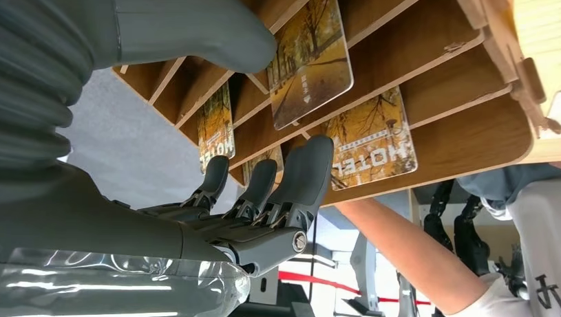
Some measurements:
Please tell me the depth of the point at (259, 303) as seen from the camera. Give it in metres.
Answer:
approximately 0.996m
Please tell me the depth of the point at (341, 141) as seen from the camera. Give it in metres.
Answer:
approximately 0.181m
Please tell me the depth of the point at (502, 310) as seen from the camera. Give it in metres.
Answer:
approximately 0.503m
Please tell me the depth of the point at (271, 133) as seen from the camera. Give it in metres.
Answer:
approximately 0.206m
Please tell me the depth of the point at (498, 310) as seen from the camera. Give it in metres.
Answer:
approximately 0.503m
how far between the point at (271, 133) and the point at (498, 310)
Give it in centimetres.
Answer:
approximately 54.2cm
